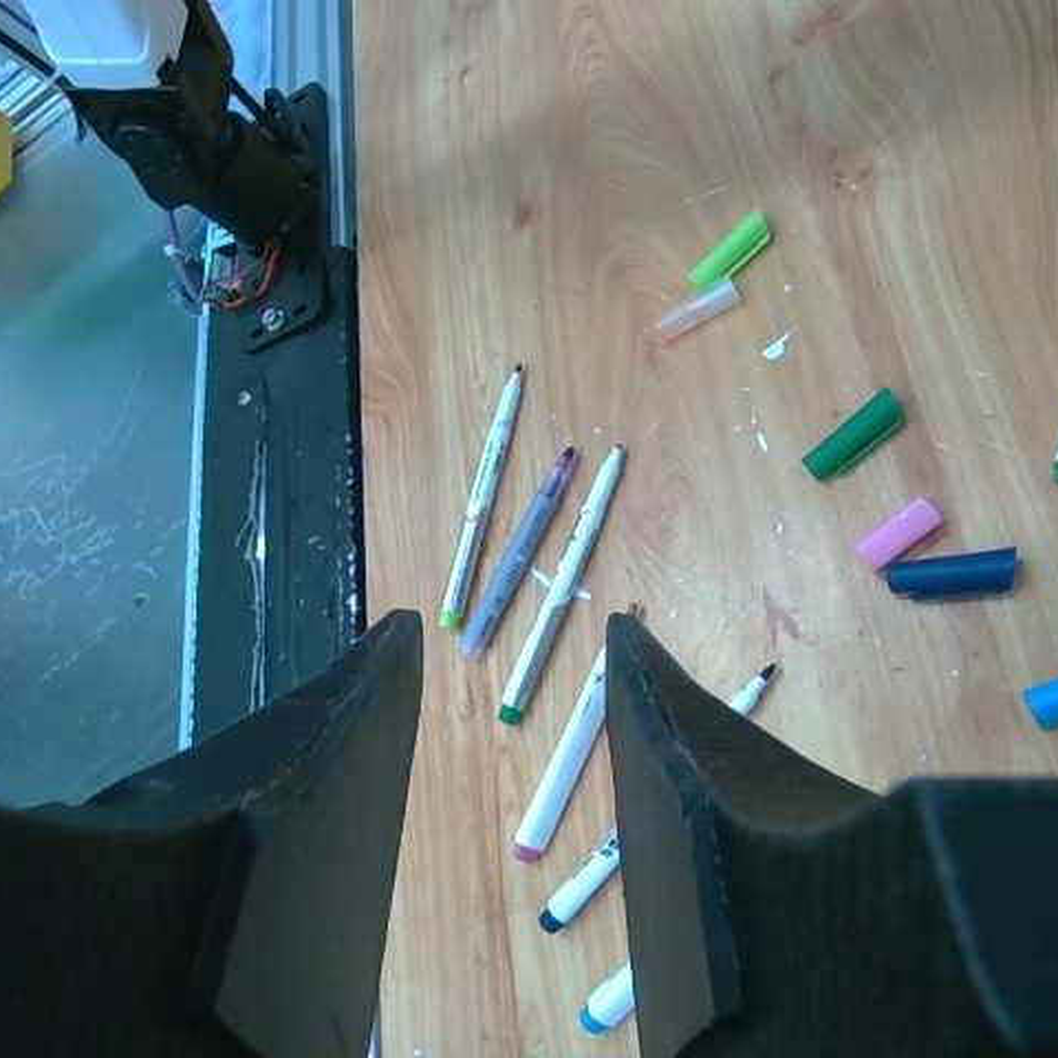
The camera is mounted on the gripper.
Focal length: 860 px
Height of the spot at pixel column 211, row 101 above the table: 10.3 cm.
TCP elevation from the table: 19.8 cm.
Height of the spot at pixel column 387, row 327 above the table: 0.0 cm.
